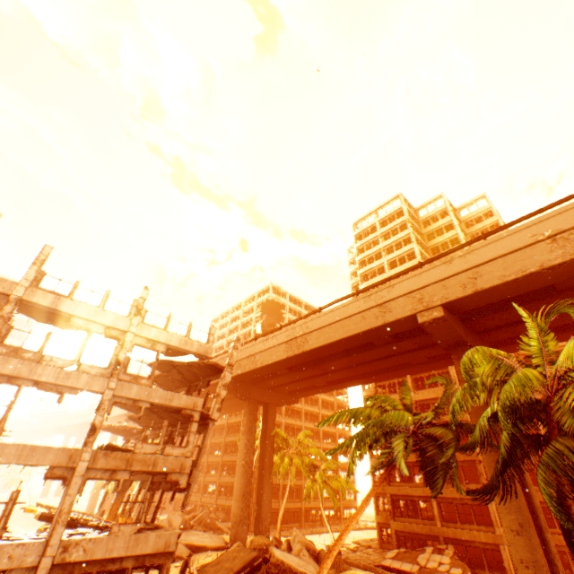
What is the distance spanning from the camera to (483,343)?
22297mm

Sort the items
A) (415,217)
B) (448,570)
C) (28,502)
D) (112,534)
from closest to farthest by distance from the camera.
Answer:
(112,534) < (448,570) < (415,217) < (28,502)

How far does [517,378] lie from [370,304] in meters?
13.3

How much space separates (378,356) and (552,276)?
1371 centimetres

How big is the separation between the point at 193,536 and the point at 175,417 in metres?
16.6

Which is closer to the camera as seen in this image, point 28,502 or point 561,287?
point 561,287

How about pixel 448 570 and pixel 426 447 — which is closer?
pixel 426 447

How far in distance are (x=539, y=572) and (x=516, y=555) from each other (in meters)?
0.88

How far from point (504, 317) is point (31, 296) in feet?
88.8

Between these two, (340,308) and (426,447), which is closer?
(426,447)

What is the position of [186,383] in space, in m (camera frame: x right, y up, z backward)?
(-7.73, -7.45, -22.19)

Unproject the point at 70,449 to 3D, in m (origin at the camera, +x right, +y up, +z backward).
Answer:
(-9.13, -6.86, -12.10)

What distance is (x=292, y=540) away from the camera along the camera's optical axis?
71.7 ft

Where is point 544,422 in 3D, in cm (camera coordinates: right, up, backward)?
(903, -476, -1005)

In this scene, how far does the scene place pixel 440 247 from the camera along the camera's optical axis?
46781 mm

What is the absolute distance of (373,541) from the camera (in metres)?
37.9

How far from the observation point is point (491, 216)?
4878 centimetres

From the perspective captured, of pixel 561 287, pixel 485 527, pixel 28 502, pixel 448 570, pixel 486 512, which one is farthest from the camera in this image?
pixel 28 502

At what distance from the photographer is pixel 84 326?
14312 millimetres

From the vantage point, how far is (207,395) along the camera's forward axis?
63.9 ft

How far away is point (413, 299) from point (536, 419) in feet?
33.1

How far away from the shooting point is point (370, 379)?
3142cm

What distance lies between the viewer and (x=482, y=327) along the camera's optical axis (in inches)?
806
